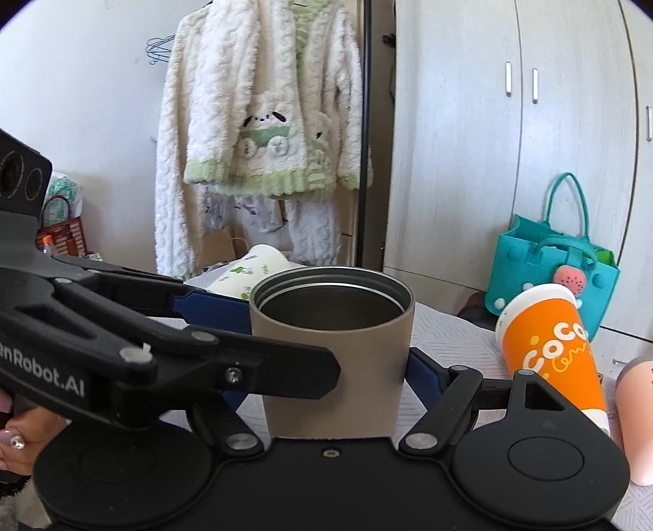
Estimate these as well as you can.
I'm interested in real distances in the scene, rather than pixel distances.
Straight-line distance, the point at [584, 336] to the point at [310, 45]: 32 inches.
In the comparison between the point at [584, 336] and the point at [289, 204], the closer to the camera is the point at [584, 336].
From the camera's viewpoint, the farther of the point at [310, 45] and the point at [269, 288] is the point at [310, 45].
